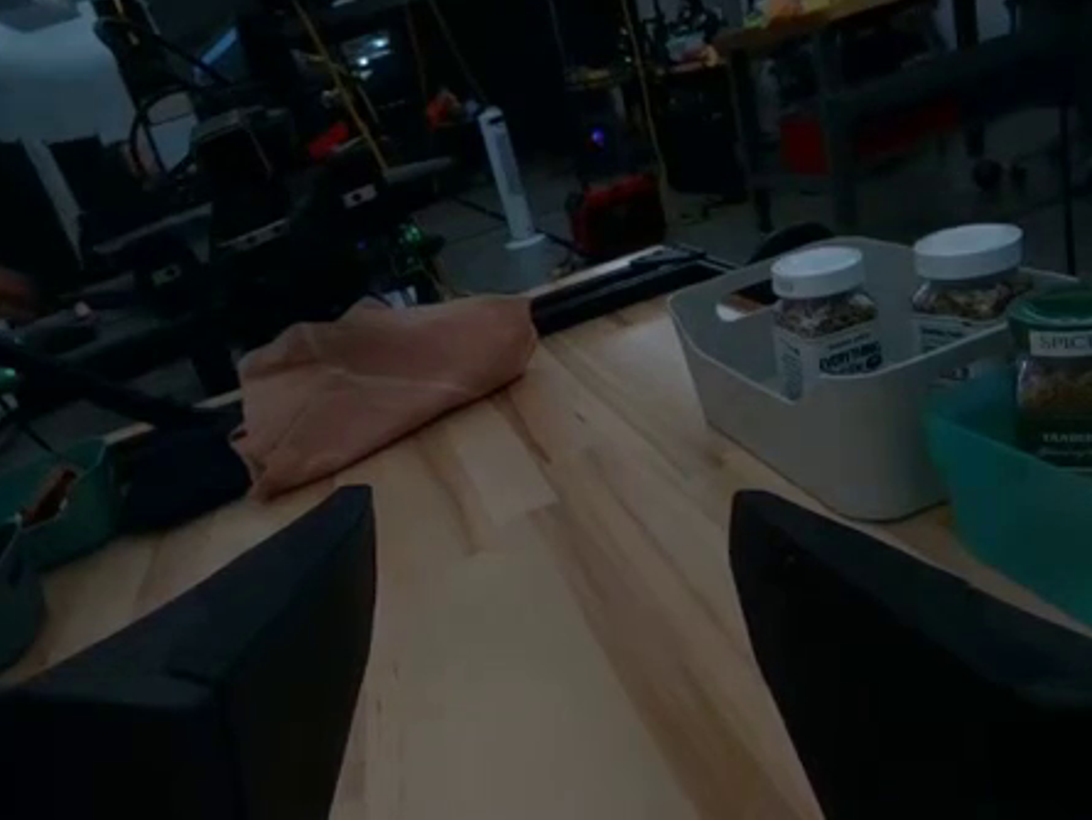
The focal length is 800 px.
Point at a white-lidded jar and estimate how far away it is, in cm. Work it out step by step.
Location: (825, 315)
Edges: (775, 329), (874, 309)
Apparent size = sqrt((874 - 775)**2 + (329 - 309)**2) = 101 px
True size ~ 4.8 cm
Depth = focal length * true size / apparent size = 800 * 4.8 / 101 = 38.0 cm
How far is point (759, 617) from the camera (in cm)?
9.7
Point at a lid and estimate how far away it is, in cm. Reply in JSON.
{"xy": [972, 251], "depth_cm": 35.8}
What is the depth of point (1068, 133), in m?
3.057
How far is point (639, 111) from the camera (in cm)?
369.5
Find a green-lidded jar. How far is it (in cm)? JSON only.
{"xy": [1083, 327], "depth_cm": 27.1}
